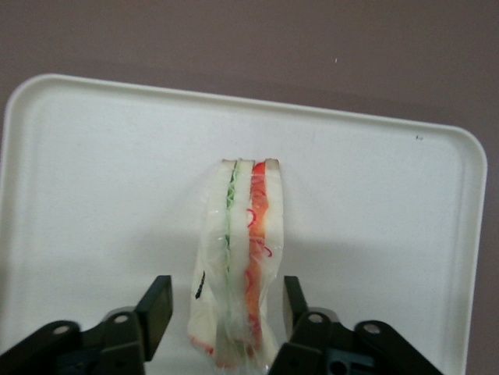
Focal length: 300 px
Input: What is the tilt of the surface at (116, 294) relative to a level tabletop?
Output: 0 degrees
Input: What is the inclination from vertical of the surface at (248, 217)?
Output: 55 degrees
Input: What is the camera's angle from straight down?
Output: 4 degrees
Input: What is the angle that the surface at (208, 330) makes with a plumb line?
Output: 52 degrees
